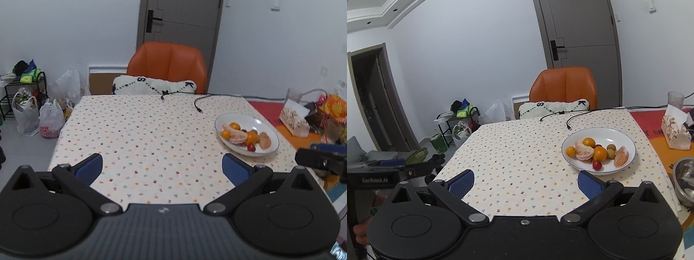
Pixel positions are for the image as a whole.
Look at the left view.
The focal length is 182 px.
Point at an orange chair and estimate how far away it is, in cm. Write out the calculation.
Location: (167, 63)
Endpoints: (134, 54), (207, 72)
Apparent size = √((207 - 134)² + (72 - 54)²) = 75 px
Actual size ≈ 45.2 cm
Depth = focal length × actual size / apparent size = 182 × 45.2 / 75 = 109.7 cm
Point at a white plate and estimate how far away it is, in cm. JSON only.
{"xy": [258, 122], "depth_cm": 54.5}
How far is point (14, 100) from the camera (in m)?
1.347
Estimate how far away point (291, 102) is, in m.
0.626
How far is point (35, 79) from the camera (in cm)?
146.3
